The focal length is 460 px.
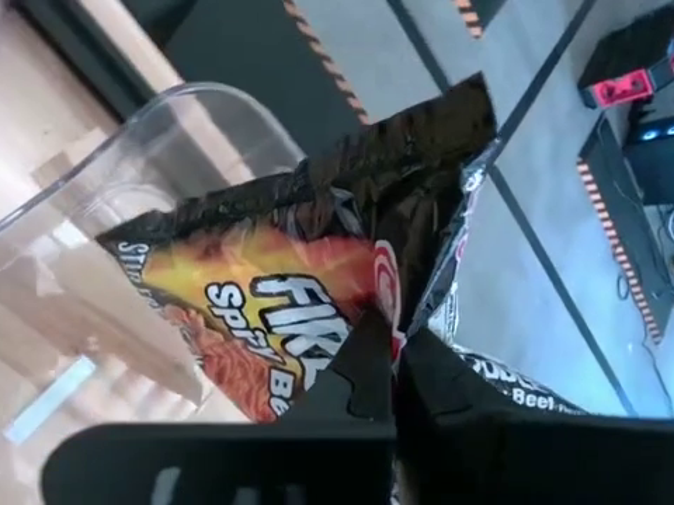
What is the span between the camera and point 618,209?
2.573 meters

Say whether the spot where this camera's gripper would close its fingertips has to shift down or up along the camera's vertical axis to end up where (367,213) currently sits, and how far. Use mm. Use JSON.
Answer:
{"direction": "up", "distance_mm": 27}

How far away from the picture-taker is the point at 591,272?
2325 millimetres

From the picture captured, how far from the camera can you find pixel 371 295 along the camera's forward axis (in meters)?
0.108

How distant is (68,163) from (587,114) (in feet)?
8.883

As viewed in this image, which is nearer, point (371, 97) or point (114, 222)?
point (114, 222)

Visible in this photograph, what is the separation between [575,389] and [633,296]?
874 mm

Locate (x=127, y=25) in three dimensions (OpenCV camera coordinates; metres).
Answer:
(-0.102, -0.110, 0.219)

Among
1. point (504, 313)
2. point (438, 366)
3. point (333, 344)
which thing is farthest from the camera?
point (504, 313)

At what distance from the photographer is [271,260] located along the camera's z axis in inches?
4.89

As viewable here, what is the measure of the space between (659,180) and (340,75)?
2312 mm

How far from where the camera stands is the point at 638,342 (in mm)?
2680

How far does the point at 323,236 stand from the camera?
0.111 metres

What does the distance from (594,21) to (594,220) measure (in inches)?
44.79

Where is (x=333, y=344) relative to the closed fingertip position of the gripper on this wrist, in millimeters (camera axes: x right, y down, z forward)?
(-13, 6, 14)

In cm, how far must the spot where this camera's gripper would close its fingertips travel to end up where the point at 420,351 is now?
2.7

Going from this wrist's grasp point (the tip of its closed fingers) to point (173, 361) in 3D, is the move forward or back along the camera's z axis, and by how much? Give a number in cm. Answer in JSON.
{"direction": "forward", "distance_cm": 13.0}

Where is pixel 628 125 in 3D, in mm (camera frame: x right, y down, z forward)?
(1789, -781, 2738)

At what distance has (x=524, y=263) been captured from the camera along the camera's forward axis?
1.939 metres

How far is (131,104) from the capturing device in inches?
8.65

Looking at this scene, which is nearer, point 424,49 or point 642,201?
point 424,49

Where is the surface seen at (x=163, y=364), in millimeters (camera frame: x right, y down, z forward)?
(-90, 58, 236)

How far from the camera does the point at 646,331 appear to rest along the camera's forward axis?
2767 mm

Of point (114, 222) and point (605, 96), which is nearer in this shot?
point (114, 222)

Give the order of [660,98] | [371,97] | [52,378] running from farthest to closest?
1. [660,98]
2. [371,97]
3. [52,378]

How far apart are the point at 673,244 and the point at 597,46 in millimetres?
1573

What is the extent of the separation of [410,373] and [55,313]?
0.643 ft
